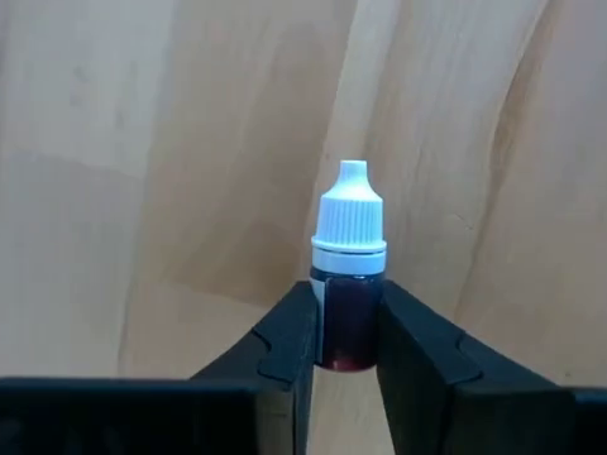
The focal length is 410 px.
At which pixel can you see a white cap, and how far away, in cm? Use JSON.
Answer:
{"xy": [350, 223], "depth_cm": 9.8}

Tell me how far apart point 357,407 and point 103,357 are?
0.262ft

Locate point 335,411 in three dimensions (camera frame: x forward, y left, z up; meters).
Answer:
(0.121, -0.010, -0.055)

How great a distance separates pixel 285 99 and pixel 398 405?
8.1 cm

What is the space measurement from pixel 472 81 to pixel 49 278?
0.442ft

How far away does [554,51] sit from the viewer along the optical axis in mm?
104

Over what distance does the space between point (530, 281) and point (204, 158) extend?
0.315 ft

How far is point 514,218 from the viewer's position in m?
0.110

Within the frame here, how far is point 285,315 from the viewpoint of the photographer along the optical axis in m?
0.084

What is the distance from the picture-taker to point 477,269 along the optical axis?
112 mm

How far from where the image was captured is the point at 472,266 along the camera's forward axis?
11.2 cm

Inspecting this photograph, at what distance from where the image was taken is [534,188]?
4.27 inches

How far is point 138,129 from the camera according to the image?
11.6 centimetres

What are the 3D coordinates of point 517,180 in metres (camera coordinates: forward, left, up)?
(0.108, -0.056, 0.012)

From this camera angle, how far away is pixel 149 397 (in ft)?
0.112
